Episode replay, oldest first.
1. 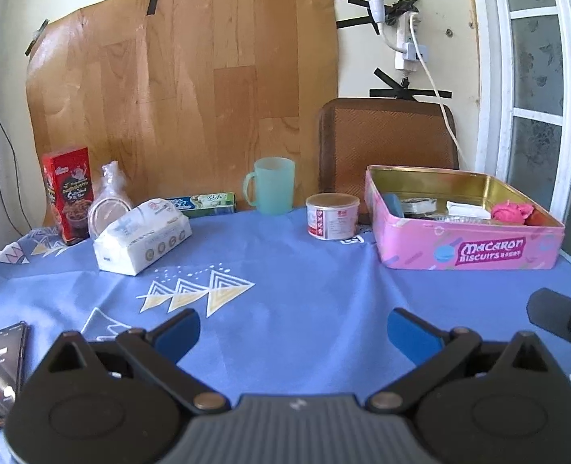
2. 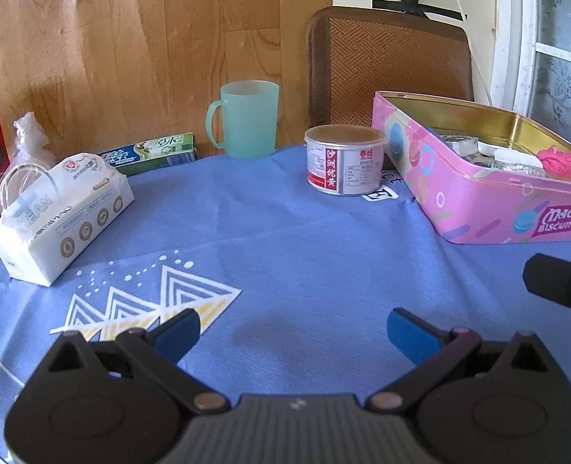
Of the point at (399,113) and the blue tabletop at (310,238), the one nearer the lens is the blue tabletop at (310,238).
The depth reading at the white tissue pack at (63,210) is 23 centimetres.
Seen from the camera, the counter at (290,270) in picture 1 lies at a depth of 39 centimetres.
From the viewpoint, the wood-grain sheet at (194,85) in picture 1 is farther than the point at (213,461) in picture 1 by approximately 54 centimetres.
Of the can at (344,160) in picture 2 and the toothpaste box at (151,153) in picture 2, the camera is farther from the toothpaste box.
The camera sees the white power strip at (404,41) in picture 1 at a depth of 54 centimetres.
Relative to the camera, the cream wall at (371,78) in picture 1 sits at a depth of 61 centimetres.
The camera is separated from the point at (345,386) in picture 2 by 14 centimetres.
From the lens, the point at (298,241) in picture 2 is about 24 centimetres away.
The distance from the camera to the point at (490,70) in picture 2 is 51 centimetres.
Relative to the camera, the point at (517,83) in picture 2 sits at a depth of 48 centimetres.
